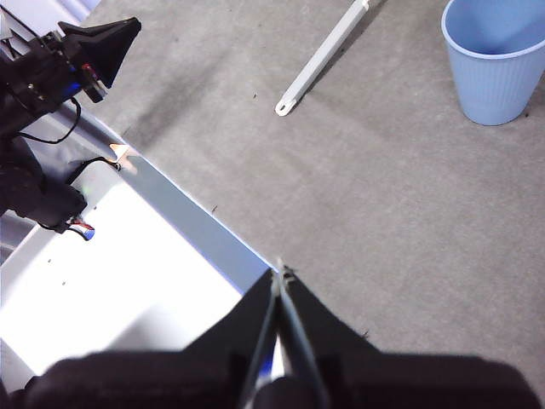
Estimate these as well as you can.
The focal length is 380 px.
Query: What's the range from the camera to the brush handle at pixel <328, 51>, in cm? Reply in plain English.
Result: Somewhere near 44.9 centimetres.
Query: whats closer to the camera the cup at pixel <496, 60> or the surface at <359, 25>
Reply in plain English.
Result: I'd say the cup at pixel <496, 60>.
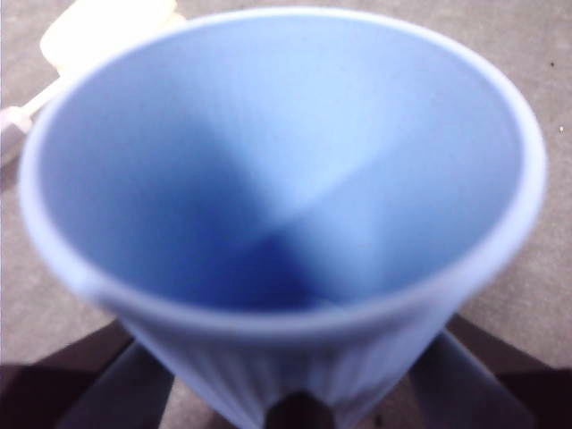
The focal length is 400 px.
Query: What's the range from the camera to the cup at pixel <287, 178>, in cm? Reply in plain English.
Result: Somewhere near 11.9 centimetres.
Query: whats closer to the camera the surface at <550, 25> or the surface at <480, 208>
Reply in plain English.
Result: I'd say the surface at <480, 208>.
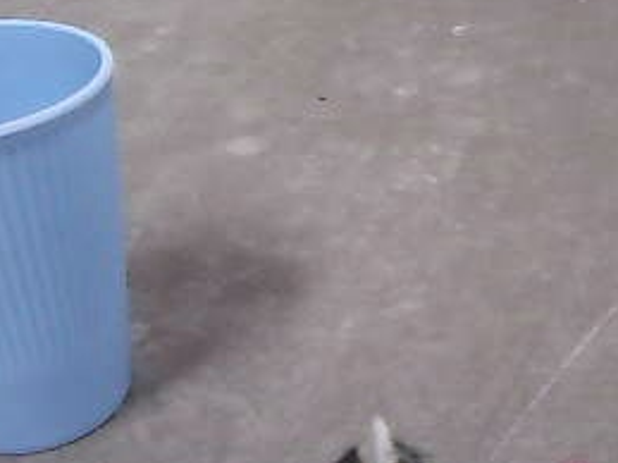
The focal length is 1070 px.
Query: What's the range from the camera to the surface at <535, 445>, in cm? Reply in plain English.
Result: Somewhere near 30.0 centimetres.
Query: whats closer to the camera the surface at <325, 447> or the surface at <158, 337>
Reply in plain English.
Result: I'd say the surface at <325, 447>.
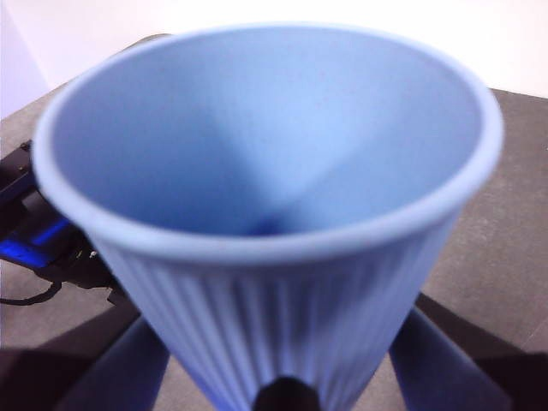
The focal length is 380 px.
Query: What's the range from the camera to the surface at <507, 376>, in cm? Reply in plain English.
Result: Somewhere near 5.8 centimetres.
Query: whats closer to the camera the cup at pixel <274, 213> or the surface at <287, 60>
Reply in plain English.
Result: I'd say the surface at <287, 60>.
